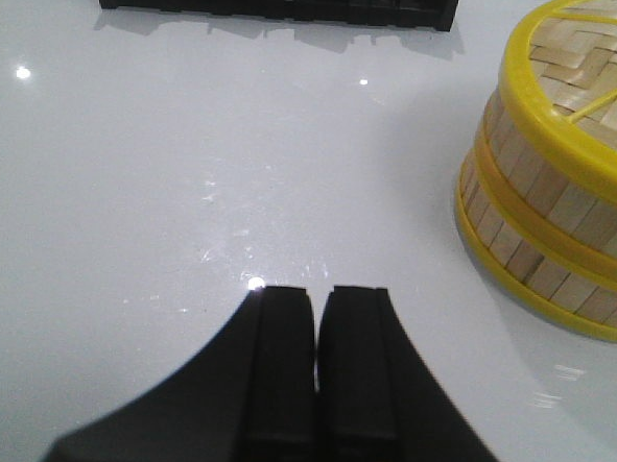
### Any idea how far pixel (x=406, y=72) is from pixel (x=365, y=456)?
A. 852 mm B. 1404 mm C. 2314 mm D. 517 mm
D

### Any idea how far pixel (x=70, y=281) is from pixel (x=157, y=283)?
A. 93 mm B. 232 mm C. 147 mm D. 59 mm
D

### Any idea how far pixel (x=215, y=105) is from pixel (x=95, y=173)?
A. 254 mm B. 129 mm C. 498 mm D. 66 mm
B

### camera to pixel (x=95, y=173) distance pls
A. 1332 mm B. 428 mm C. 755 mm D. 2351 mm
B

